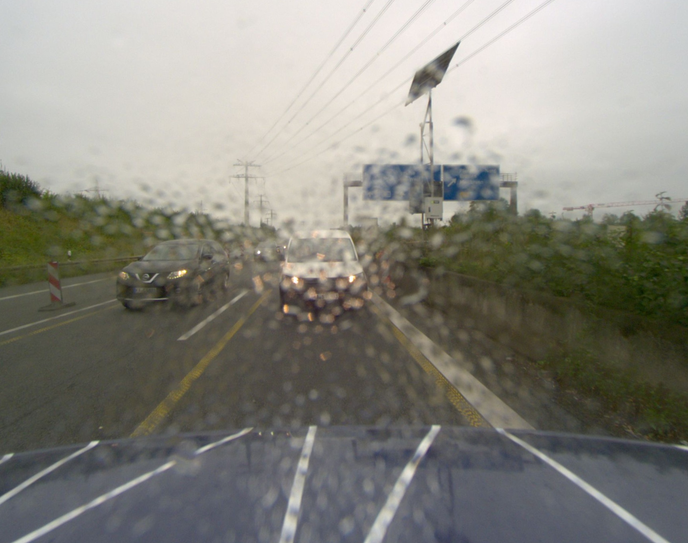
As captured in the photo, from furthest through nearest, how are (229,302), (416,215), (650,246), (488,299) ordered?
(416,215)
(229,302)
(488,299)
(650,246)

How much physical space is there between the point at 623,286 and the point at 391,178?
40521 millimetres

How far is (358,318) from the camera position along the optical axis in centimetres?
775

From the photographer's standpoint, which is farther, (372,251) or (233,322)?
(372,251)

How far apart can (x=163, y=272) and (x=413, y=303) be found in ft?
19.7

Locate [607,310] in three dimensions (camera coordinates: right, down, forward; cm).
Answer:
(248, 36, 373)

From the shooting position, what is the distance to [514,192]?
4474 centimetres

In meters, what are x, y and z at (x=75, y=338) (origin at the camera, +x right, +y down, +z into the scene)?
(-4.95, 1.22, 6.42)

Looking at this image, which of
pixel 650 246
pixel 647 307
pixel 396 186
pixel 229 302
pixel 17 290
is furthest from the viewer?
pixel 396 186

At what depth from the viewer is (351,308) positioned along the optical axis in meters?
7.05

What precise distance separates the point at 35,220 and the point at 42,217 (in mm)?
617

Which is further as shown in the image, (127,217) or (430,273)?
(127,217)

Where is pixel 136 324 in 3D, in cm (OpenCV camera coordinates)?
(-445, 113, 753)

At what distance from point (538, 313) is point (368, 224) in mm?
23700

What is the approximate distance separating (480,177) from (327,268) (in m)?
40.8

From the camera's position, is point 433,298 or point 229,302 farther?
point 229,302

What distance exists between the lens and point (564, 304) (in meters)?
4.10

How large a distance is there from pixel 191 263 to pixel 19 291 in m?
8.68

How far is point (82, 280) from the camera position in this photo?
1626cm

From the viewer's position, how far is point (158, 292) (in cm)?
776

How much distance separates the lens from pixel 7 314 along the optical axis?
869 cm

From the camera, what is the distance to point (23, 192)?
85.7ft

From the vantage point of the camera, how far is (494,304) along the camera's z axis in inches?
226
